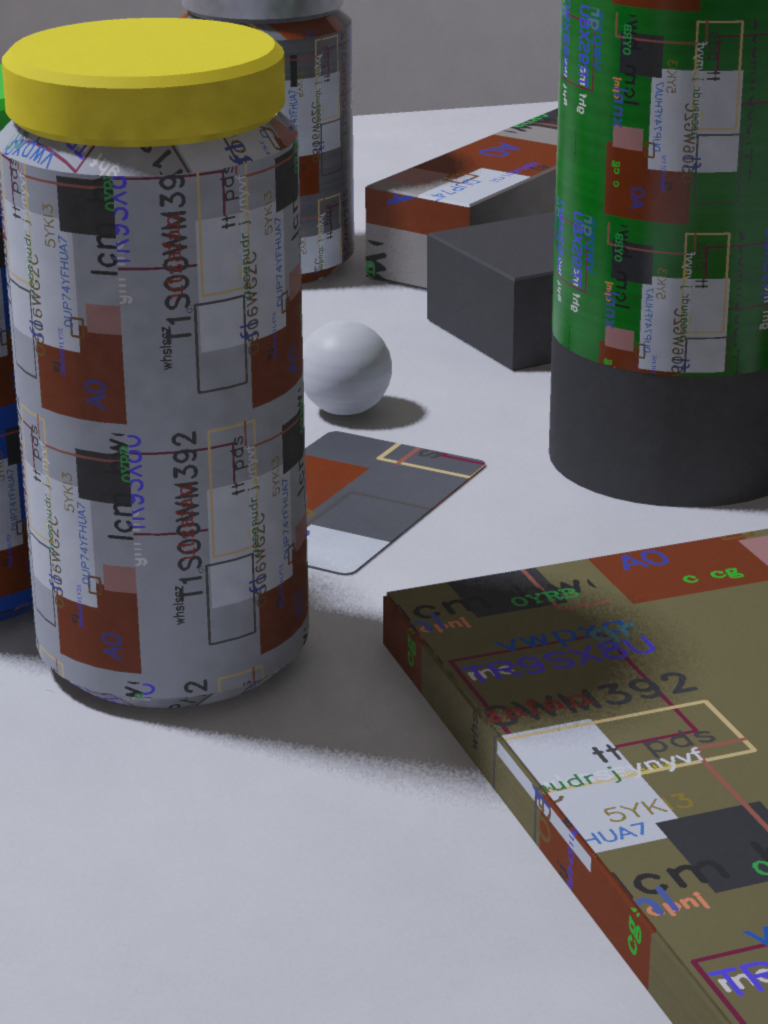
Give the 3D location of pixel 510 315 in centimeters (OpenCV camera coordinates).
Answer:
(4.1, -6.4, 71.5)

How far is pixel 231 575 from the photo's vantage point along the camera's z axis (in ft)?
1.655

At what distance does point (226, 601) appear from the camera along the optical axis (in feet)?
1.662

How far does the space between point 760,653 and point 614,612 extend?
39 mm

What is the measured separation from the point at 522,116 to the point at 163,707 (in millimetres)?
568

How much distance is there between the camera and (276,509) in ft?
1.667

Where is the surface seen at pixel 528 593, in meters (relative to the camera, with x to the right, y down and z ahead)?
(0.036, 0.020, 0.542)

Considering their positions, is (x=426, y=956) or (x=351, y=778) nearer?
(x=426, y=956)

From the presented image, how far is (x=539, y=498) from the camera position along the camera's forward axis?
0.630 meters

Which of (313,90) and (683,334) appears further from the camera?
(313,90)

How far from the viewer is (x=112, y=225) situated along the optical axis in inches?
18.30

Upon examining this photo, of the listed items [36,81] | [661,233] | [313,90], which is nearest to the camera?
[36,81]

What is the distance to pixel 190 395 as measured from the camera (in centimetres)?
48.2

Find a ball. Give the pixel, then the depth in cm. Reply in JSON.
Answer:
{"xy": [346, 367], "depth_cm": 67.0}

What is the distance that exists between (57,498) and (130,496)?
0.020m

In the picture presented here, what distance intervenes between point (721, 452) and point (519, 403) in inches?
3.81

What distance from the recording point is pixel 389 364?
68.0 cm

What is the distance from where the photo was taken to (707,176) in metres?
0.583
